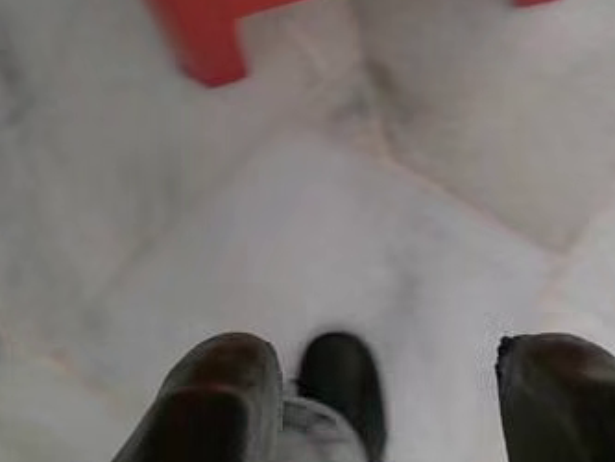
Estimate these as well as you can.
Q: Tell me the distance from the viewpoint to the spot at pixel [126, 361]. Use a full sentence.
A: From where the picture was taken, the spot at pixel [126, 361] is about 25.9 inches away.
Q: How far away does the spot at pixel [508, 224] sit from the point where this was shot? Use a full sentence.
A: The depth at the spot at pixel [508, 224] is 24.6 inches.
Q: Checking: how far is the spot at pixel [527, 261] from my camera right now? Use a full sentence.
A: Relative to the camera, the spot at pixel [527, 261] sits at a depth of 24.3 inches.
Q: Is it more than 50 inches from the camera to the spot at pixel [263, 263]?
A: No.
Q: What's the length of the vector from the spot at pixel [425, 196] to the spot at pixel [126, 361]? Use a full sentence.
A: The straight-line distance between the spot at pixel [425, 196] and the spot at pixel [126, 361] is 11.7 inches.
